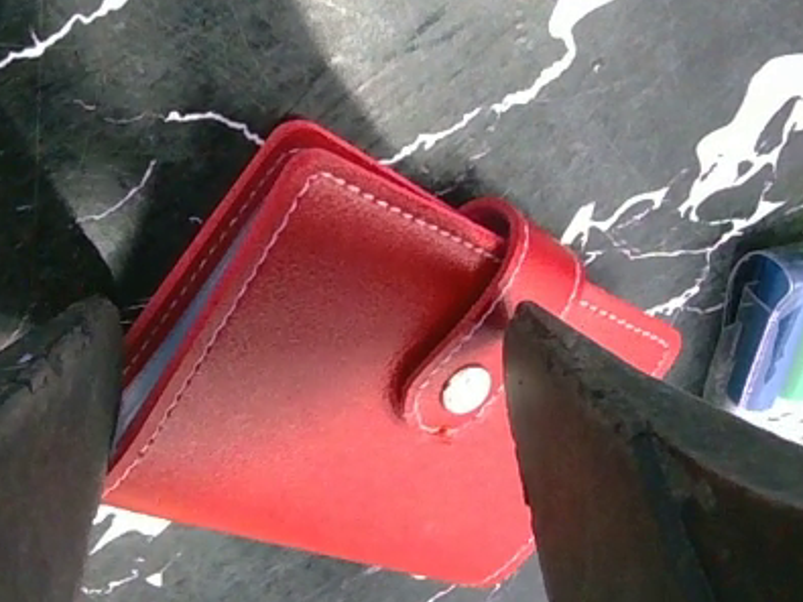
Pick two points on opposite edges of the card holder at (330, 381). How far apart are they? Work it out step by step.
True span ≈ 7.6 cm
Edges: (260, 542), (504, 202)
Span in pixels = √((504 − 260)² + (542 − 202)²) = 418 px
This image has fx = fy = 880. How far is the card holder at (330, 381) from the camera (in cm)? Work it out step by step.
Depth = focal length × true span ÷ span in pixels = 880 × 7.6 ÷ 418 = 16.0 cm
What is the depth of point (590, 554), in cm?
9.9
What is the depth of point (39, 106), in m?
0.128
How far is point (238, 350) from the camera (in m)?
0.135
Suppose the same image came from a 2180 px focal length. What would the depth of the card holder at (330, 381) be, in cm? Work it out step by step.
Depth = focal length × true span ÷ span in pixels = 2180 × 7.6 ÷ 418 = 39.6 cm
